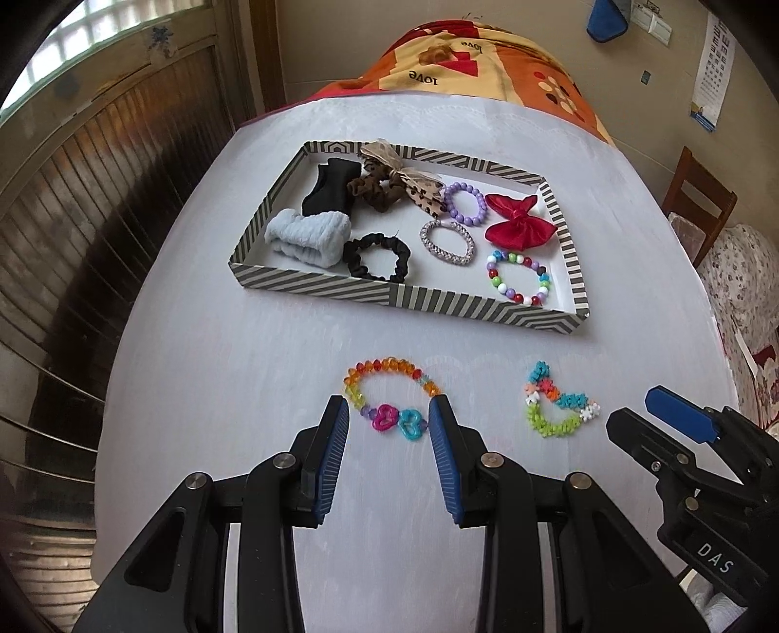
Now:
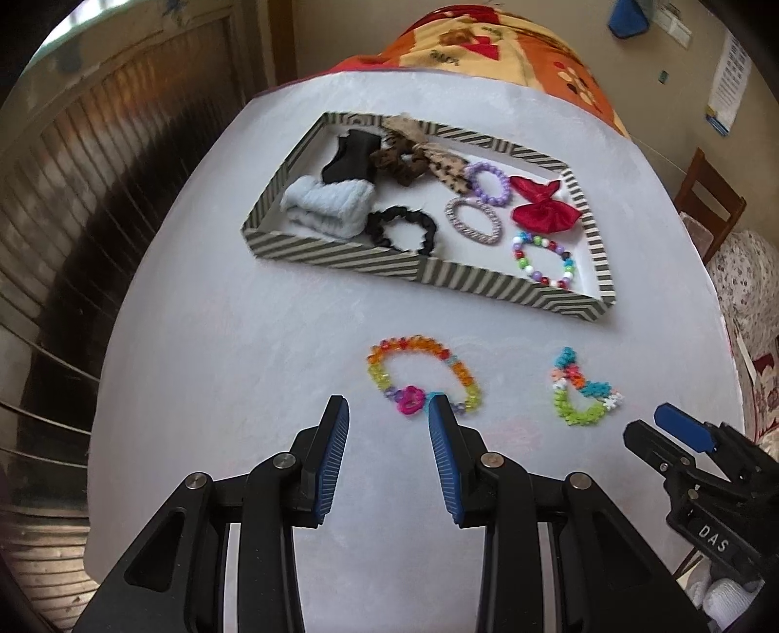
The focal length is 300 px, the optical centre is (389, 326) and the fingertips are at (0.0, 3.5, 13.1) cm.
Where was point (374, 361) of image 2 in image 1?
[350, 383]
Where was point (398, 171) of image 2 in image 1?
[374, 199]
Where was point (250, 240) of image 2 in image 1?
[236, 272]
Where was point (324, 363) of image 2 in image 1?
[307, 385]
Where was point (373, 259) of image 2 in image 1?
[348, 287]
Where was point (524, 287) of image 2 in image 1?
[493, 306]
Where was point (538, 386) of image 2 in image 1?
[511, 401]
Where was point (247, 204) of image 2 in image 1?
[234, 238]
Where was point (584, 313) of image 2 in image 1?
[559, 327]
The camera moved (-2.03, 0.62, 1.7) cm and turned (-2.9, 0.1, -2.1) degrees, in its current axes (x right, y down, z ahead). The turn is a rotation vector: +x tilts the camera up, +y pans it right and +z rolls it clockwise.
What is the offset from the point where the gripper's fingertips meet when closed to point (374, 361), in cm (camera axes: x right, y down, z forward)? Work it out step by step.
In image 1: (350, 383)
Lens distortion: small
Corrected for the turn = (350, 383) rotated by (2.9, -0.1, 2.1) degrees = (348, 366)
Shift in x = 348 - 374 = -26 px
Pixels from centre = 348 - 389 = -41 px
Depth = (focal length · move right - pixels from centre · move ahead) / shift = (300 · (-2.03) - (-41) · 1.7) / (-26) = (-609 - (-69.7)) / (-26) = -539.3 / (-26) = 20.7 cm
Right of the camera = (x - centre x) · depth / focal length = (374 - 389) · 20.7 / 300 = -1.0 cm
Down from the camera = (y - centre y) · depth / focal length = (361 - 326) · 20.7 / 300 = 2.4 cm
Offset = (right, down, depth) - fingertips = (-1.0, 2.4, 20.7) - (0.0, 3.5, 13.1) = (-1.0, -1.1, 7.6) cm
If I closed now, would that point be between the fingertips? no
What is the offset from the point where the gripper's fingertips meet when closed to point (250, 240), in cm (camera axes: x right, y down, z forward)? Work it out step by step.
In image 1: (236, 272)
Lens distortion: too large to triangulate
Estimated depth ≈ 22.5 cm
Right of the camera ≈ -11.7 cm
Down from the camera ≈ -7.2 cm
Offset = (right, down, depth) - fingertips = (-11.7, -7.2, 22.5) - (0.0, 3.5, 13.1) = (-11.7, -10.7, 9.4) cm
If I closed now, would that point be between the fingertips? no
